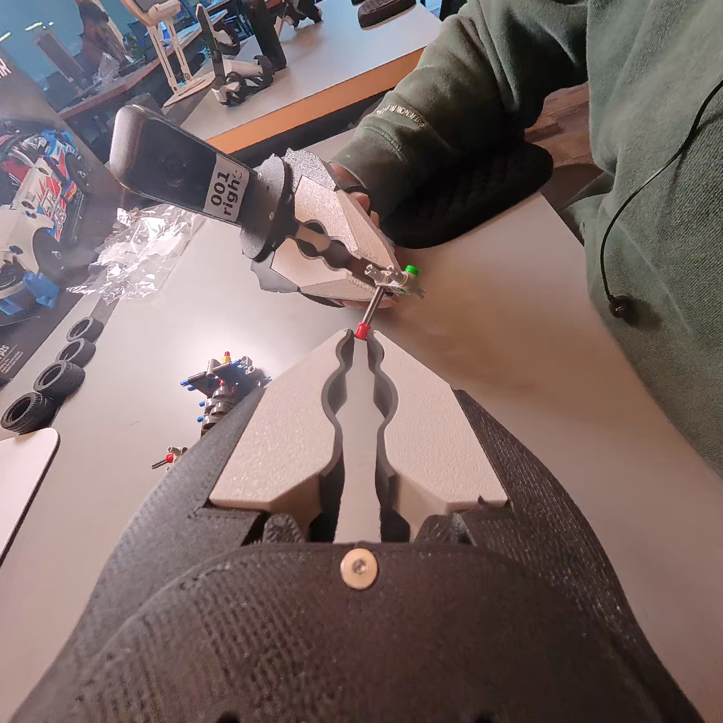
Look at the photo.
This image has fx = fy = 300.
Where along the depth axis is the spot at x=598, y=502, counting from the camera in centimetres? roughly 16.2 centimeters
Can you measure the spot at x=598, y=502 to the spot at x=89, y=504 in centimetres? roughly 37.8 centimeters
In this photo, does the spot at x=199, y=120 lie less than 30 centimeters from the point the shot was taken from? no
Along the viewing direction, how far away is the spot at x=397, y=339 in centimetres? roughly 26.1 centimeters
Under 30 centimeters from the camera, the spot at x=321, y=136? no
